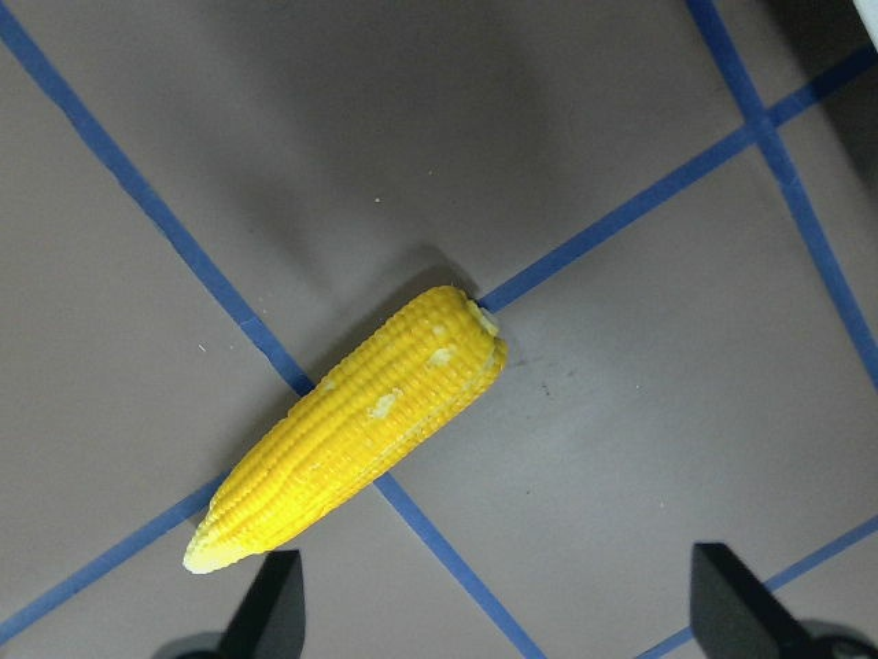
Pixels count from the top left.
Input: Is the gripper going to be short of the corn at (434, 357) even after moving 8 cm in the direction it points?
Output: yes
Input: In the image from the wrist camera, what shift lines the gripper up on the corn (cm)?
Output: left: 1.7 cm, up: 3.6 cm
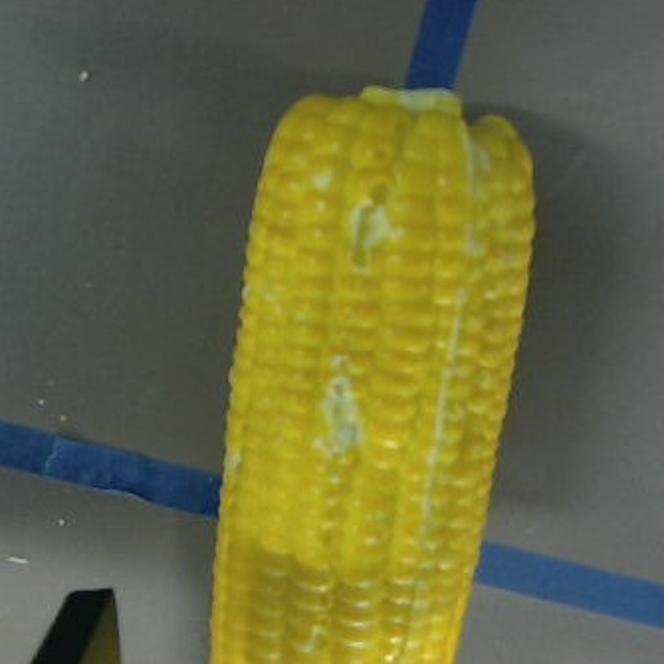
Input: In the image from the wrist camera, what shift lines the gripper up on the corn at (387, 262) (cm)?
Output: left: 0.2 cm, up: 6.1 cm
